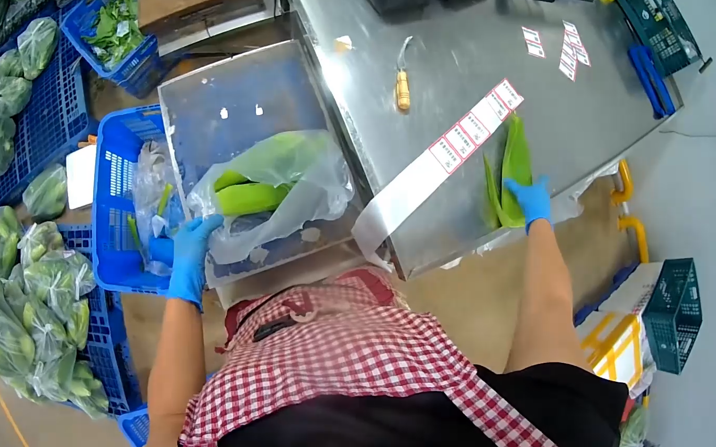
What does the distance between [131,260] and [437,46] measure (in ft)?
4.568

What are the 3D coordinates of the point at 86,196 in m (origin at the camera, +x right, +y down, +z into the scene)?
(-1.263, -0.089, 1.109)

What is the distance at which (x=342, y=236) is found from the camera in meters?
0.830

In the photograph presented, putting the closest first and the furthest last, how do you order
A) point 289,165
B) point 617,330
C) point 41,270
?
point 289,165, point 41,270, point 617,330

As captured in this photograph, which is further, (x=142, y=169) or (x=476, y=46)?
(x=142, y=169)

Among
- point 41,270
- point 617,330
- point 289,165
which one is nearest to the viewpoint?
point 289,165

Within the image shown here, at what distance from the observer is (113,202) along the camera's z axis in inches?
39.67

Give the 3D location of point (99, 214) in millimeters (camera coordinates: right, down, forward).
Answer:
(-959, -6, 918)

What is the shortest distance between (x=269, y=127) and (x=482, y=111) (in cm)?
54.5

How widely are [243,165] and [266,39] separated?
1.014 metres

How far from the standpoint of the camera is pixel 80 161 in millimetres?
1090

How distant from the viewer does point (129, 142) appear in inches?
43.95

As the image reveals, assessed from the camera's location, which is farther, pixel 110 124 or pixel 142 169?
pixel 142 169

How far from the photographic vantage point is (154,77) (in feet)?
3.924

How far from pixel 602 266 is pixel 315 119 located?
1909 millimetres

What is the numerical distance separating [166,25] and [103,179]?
0.626 m

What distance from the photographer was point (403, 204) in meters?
0.614

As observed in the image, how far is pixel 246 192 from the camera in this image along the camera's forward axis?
2.215 feet

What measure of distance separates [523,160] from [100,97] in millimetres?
1898

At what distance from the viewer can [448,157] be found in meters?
0.651

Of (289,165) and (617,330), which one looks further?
(617,330)

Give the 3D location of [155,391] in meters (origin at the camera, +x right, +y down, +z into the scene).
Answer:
(-0.247, 0.222, 0.307)

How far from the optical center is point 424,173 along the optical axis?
63.7 centimetres
